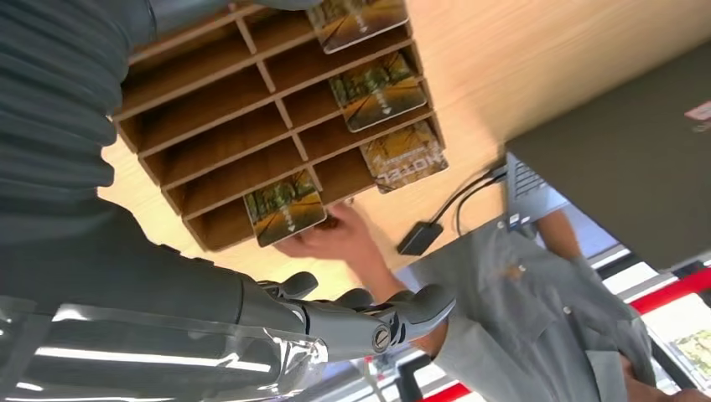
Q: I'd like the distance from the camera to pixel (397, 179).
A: 242 millimeters or so.
